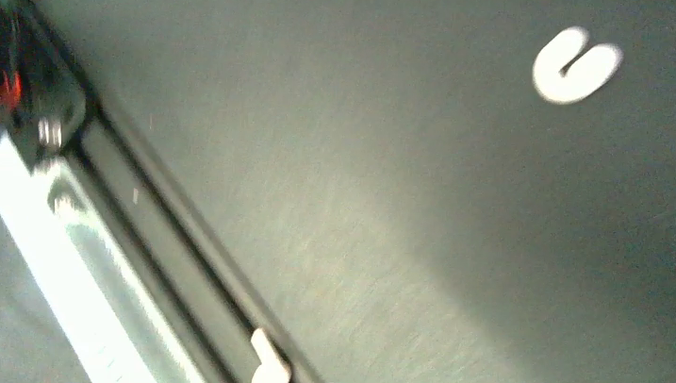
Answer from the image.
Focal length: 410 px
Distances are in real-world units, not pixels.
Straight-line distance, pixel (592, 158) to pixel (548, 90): 35 millimeters.
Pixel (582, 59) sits 171 millimeters from the camera.
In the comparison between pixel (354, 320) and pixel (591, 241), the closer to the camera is pixel (591, 241).
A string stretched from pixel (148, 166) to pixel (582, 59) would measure 242 millimeters.
